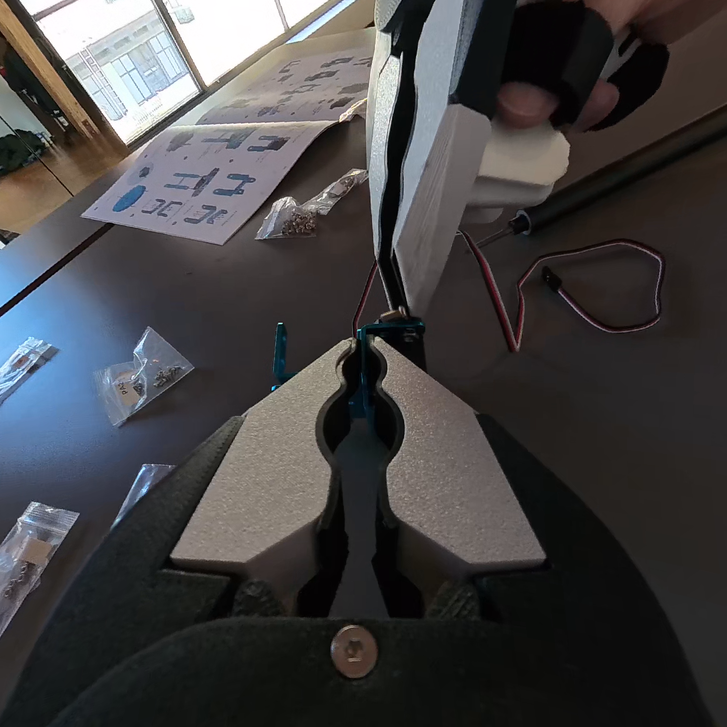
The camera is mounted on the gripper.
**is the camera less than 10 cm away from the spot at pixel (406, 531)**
Yep

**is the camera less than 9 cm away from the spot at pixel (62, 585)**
Nope

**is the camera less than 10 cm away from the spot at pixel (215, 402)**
Nope

